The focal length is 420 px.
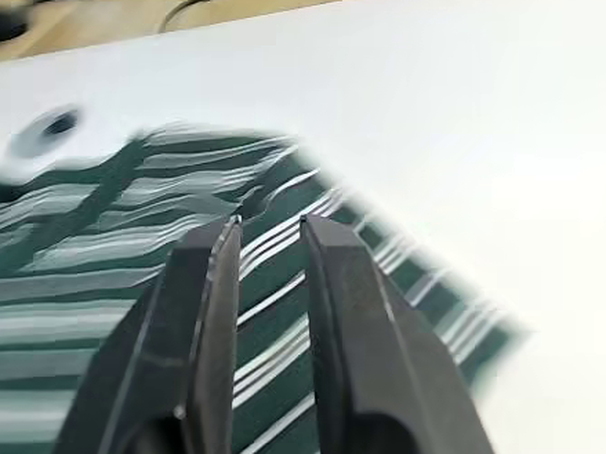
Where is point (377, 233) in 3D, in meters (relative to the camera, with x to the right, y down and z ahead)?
(0.031, 0.003, 0.179)

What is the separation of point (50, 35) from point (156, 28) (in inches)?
6.45

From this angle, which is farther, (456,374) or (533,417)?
(533,417)

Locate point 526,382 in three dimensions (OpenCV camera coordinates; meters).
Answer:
(0.068, 0.048, 0.137)

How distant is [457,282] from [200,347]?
0.405 feet

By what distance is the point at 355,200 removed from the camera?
193 millimetres

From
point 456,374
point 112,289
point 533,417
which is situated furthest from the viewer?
point 112,289

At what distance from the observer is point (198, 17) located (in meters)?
0.388

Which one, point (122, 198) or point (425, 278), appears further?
point (122, 198)

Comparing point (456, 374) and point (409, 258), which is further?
point (409, 258)

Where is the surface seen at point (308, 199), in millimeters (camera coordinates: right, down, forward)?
(2, -13, 197)

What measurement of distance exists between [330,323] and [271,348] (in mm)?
93

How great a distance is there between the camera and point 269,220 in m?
0.192

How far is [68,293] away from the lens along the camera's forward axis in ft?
0.618

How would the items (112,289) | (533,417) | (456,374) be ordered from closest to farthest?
(456,374) → (533,417) → (112,289)

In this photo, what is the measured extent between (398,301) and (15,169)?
0.300 m

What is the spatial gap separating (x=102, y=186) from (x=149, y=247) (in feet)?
0.223

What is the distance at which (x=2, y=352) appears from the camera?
0.175 metres

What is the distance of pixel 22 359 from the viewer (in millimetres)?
172

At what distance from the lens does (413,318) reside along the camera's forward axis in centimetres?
6.6

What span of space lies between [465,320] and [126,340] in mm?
122

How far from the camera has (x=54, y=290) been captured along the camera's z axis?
191 mm

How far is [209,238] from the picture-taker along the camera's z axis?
8.0 cm
